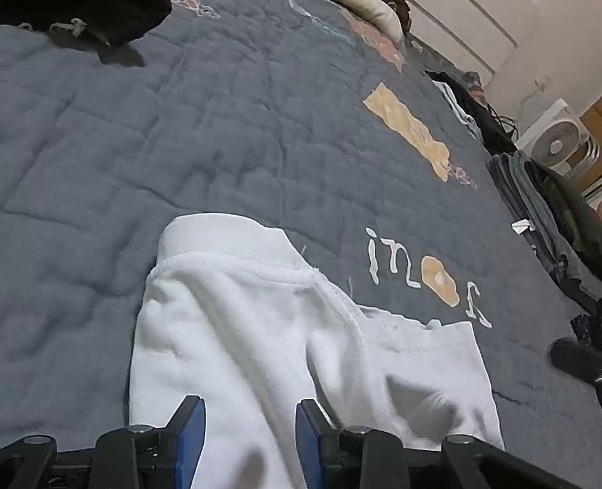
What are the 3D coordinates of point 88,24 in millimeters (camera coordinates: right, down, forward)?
(-175, -194, 347)

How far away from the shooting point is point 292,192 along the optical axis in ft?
1.329

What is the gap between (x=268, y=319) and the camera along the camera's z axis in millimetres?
208

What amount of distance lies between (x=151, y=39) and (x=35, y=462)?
1.512 ft

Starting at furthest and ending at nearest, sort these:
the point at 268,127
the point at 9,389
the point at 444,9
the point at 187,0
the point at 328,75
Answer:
1. the point at 444,9
2. the point at 328,75
3. the point at 187,0
4. the point at 268,127
5. the point at 9,389

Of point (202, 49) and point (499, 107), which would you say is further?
point (499, 107)

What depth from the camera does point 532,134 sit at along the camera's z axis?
1.743 m

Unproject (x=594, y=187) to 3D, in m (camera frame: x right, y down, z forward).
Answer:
(1.330, -0.286, 1.844)

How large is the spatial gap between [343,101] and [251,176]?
0.349 meters

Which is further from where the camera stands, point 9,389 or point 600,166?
point 600,166

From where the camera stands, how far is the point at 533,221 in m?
0.857

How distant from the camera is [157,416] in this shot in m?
0.178

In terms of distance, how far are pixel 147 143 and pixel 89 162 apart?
0.187 feet

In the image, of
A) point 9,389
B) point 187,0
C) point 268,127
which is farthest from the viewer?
point 187,0

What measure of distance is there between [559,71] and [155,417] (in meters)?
2.282

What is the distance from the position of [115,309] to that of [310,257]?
0.557 ft

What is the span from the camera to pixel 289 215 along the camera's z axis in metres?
0.380

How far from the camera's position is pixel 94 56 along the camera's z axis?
36.0cm

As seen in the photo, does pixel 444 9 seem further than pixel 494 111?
No

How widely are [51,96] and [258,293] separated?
0.725ft

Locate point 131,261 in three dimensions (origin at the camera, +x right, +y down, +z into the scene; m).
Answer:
(-0.093, 0.008, 0.251)

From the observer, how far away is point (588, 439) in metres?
0.506

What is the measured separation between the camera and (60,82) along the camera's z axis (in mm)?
309
